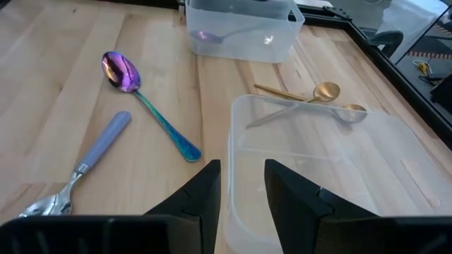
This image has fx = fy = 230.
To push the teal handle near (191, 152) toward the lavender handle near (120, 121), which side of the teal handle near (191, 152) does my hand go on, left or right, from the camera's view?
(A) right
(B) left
(A) right
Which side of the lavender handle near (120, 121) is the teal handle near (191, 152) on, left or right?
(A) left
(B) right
(B) right
